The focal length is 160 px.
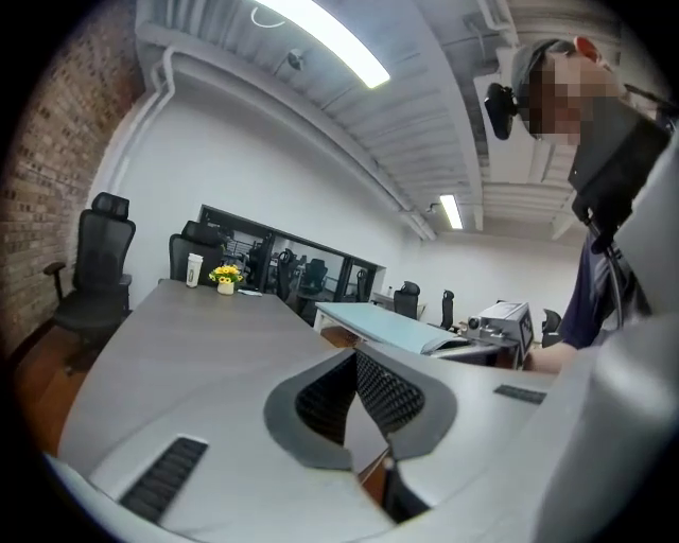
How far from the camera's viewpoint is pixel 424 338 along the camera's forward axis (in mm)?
961

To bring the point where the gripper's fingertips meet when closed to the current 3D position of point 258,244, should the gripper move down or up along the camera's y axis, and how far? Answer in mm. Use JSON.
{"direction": "up", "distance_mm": 317}

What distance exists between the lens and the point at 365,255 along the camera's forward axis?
3.084m

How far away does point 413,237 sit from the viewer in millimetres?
3965

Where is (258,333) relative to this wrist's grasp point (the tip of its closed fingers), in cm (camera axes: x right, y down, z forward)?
(-38.2, 22.3, 43.9)

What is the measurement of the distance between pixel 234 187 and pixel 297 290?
68.92 inches

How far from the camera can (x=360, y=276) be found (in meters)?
2.527

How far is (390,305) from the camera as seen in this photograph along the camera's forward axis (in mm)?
3181

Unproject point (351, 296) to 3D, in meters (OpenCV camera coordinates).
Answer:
(-0.018, 0.696, 3.367)

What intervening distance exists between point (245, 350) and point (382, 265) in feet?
10.674

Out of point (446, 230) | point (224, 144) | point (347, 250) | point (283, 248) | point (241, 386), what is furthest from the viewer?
point (446, 230)

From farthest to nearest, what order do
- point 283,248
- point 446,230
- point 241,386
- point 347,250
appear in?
point 446,230, point 347,250, point 283,248, point 241,386

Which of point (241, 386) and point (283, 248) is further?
point (283, 248)

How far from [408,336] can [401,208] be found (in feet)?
7.739

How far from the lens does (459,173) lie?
6.425ft

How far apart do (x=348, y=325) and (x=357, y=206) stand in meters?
2.250

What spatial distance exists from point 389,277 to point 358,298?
1.559 meters

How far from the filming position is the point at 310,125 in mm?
1334

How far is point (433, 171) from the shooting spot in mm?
2145

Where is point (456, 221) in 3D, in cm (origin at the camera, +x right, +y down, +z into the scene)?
(175.8, -72.6, 237.6)

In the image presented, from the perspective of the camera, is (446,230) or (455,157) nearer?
(455,157)

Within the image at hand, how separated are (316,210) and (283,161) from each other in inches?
31.34

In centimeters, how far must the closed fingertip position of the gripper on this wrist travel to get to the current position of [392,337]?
89.4

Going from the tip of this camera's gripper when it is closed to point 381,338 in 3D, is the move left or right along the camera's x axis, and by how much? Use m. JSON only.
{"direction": "right", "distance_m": 0.154}

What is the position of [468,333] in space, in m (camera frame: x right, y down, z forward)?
(0.177, 0.107, 0.202)

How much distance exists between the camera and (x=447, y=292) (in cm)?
243.2

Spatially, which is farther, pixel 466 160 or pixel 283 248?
pixel 283 248
